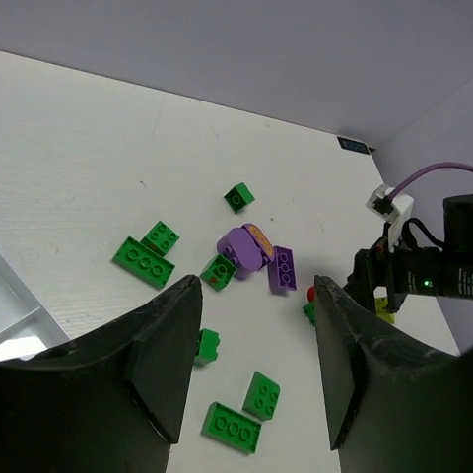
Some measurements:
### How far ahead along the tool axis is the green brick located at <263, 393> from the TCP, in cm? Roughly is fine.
6 cm.

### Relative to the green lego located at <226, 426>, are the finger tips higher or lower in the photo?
Higher.

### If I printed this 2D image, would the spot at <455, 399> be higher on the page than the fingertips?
No.

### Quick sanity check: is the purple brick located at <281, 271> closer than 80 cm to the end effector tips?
Yes.

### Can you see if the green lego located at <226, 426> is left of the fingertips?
Yes.

